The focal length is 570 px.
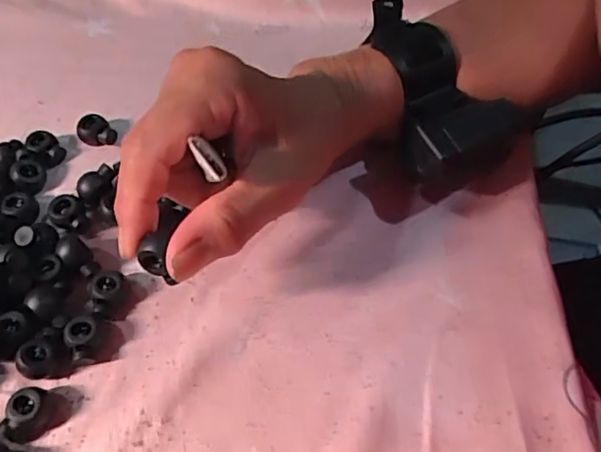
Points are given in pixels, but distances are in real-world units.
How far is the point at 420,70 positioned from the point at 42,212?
0.215 metres

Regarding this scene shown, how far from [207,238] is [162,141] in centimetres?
4.1

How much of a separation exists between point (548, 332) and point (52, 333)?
23.0 cm

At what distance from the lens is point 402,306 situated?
276 millimetres

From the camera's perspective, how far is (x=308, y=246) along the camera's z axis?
0.962ft

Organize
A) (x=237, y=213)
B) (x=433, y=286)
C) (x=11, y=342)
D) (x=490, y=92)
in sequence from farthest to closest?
1. (x=490, y=92)
2. (x=433, y=286)
3. (x=11, y=342)
4. (x=237, y=213)

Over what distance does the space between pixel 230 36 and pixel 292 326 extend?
0.696 feet

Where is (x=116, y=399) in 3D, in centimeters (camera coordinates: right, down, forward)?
(-8.0, 7.6, 24.8)

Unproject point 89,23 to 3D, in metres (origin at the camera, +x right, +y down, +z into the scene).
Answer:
(-0.142, -0.136, 0.382)

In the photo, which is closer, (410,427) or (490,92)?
(410,427)

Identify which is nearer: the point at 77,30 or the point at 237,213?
the point at 237,213

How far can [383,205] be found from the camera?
0.310 m

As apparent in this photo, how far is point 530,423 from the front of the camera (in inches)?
9.61

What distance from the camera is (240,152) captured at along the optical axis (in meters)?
0.241

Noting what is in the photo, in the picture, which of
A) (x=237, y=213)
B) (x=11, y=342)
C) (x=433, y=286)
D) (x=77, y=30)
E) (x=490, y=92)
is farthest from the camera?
(x=77, y=30)

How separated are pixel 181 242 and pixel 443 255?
0.459ft

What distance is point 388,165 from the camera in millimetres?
318

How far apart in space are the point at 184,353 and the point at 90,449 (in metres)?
0.054

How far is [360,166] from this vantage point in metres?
0.325

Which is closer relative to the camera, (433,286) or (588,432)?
(588,432)

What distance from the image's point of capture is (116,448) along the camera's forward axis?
0.774 ft

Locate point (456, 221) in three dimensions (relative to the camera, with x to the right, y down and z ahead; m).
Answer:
(0.084, -0.003, 0.304)

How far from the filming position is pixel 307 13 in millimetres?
387
